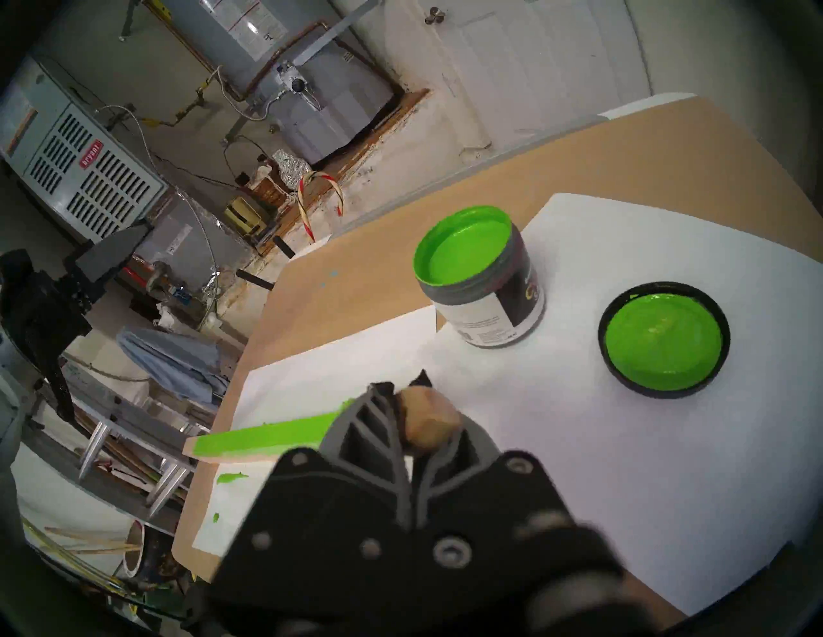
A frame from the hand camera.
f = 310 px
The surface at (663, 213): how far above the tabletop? About 0.0 centimetres.
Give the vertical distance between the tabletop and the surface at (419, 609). About 14.7 centimetres.
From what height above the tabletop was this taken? About 19.9 centimetres.
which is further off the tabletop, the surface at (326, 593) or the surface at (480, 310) The surface at (326, 593).
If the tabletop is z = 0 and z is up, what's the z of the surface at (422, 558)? About 14.1 centimetres.
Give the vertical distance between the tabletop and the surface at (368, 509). About 14.1 centimetres.
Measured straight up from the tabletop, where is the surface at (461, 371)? About 0.0 centimetres.
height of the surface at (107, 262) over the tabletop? About 20.9 centimetres.
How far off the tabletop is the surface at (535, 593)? About 13.6 centimetres.
